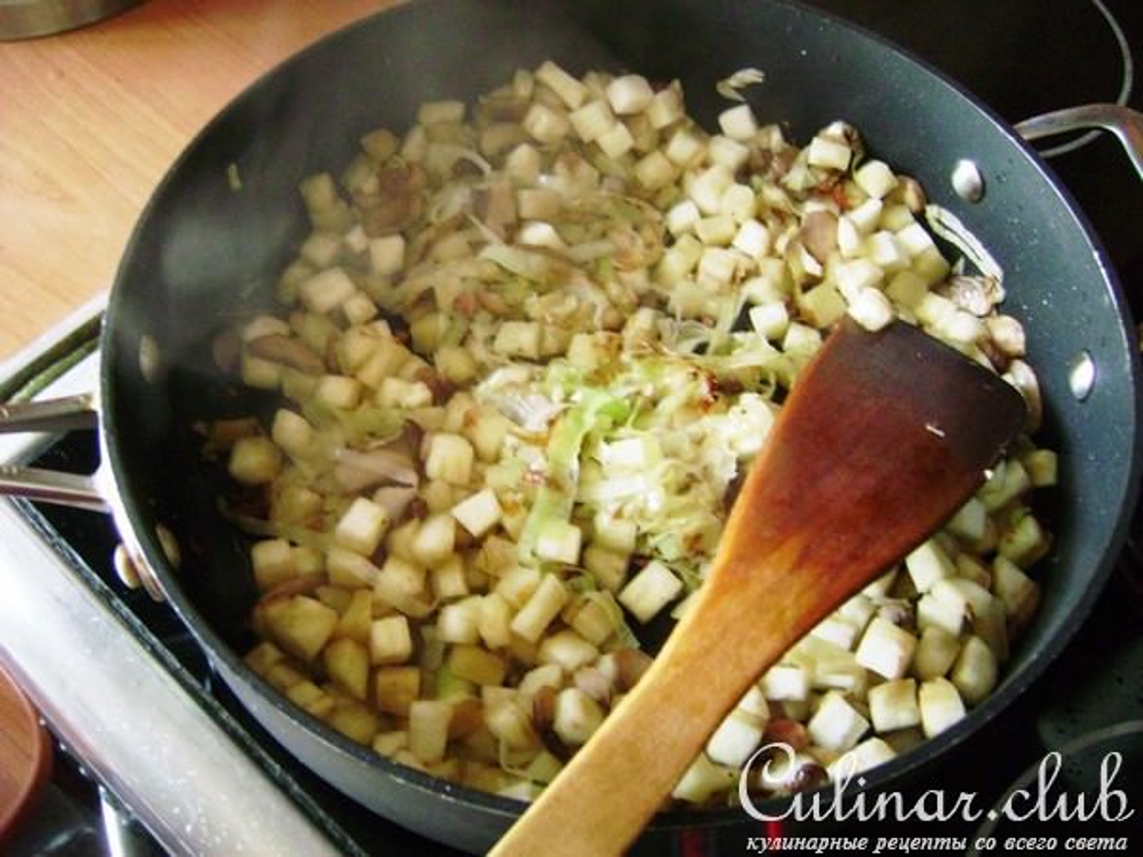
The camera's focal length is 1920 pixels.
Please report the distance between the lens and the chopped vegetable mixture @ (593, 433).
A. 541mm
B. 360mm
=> A.
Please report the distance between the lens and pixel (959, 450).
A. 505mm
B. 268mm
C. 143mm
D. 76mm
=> A.
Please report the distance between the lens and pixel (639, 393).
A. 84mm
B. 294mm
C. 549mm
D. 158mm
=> C.
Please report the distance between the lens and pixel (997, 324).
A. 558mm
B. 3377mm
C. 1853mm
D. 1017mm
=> A.
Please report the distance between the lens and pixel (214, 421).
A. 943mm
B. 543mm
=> B.
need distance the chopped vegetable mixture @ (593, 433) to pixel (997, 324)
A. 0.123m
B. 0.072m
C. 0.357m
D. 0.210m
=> A.
